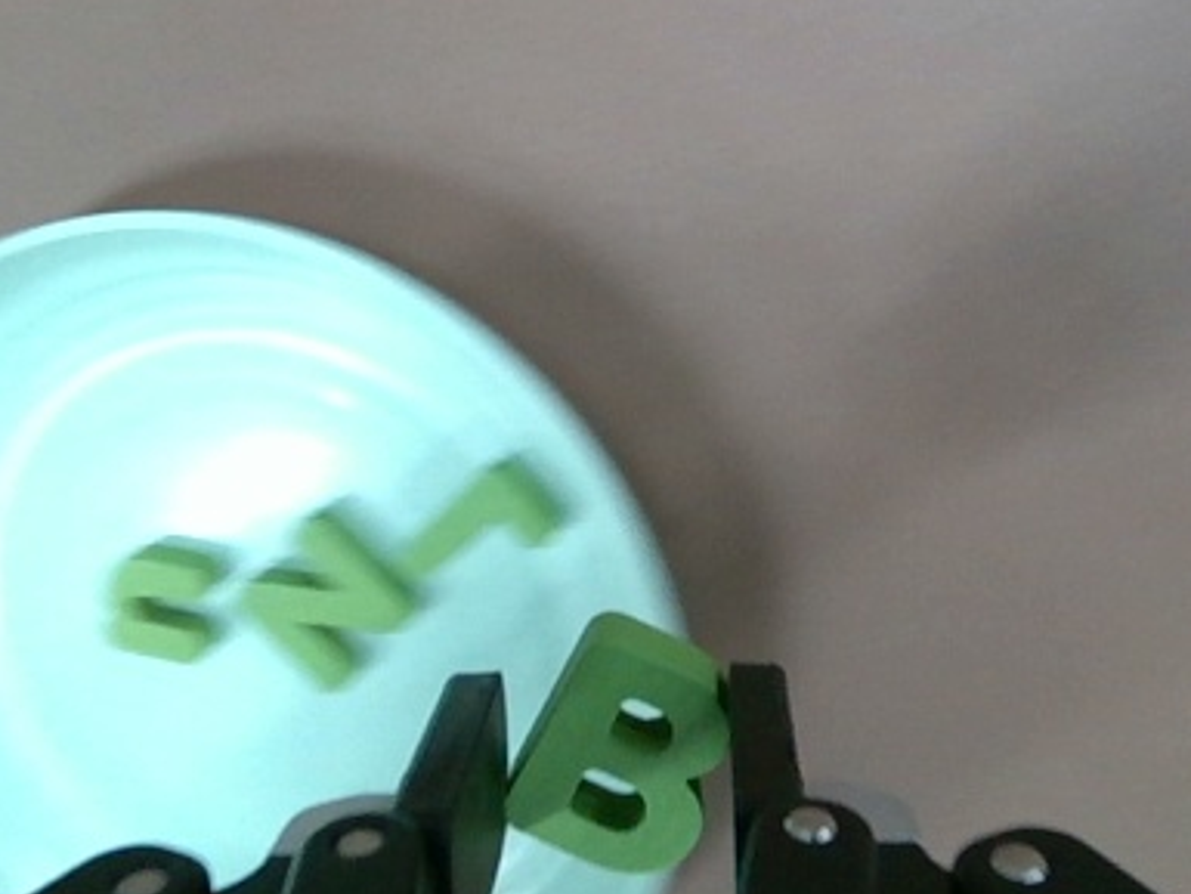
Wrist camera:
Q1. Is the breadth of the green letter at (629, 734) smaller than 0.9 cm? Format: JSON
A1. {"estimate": false}

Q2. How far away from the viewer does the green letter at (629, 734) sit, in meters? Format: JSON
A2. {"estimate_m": 0.159}

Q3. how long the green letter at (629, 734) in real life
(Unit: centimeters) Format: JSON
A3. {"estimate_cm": 3.3}

